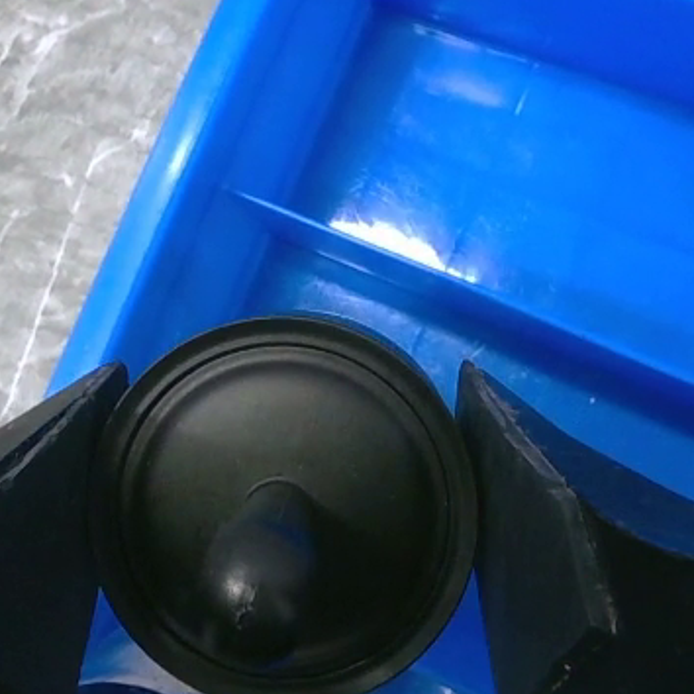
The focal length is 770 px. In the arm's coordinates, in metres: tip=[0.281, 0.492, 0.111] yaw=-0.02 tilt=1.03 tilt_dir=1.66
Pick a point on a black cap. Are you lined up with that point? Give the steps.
Black cap: at (287, 491)
Where the gripper would land if lowered straight down: (289, 387)
Offset right in the image ≈ 0.008 m
Offset up in the image ≈ -0.015 m
Image right, in the arm's axes = (cos(yaw), sin(yaw)) = (cos(-0.02), sin(-0.02)) = (1.000, -0.020)
Image up, in the arm's axes = (-sin(yaw), cos(yaw)) = (0.020, 1.000)
Move = offset right × image right + offset up × image up = 0.008 × (1.000, -0.020) + (-0.015) × (0.020, 1.000) = (0.008, -0.015) m
Target = tip + move = (0.281, 0.492) + (0.008, -0.015) = (0.289, 0.477) m
Distance to move = √(0.008² + (-0.015)²) = 0.017 m
Lined up (within 0.02 m)? 0.017 < 0.02, so yes
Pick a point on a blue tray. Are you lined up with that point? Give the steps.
Blue tray: at (557, 104)
Where the gripper would land if lowered straight down: (289, 387)
Offset right in the image ≈ 0.064 m
Offset up in the image ≈ 0.088 m
Image right, in the arm's axes = (cos(yaw), sin(yaw)) = (cos(-0.02), sin(-0.02)) = (1.000, -0.020)
Image up, in the arm's axes = (-sin(yaw), cos(yaw)) = (0.020, 1.000)
Move = offset right × image right + offset up × image up = 0.064 × (1.000, -0.020) + 0.088 × (0.020, 1.000) = (0.066, 0.087) m
Target = tip + move = (0.281, 0.492) + (0.066, 0.087) = (0.347, 0.579) m
Distance to move = √(0.066² + 0.087²) = 0.109 m
Lined up (within 0.02 m)? 0.109 ≥ 0.02, so no
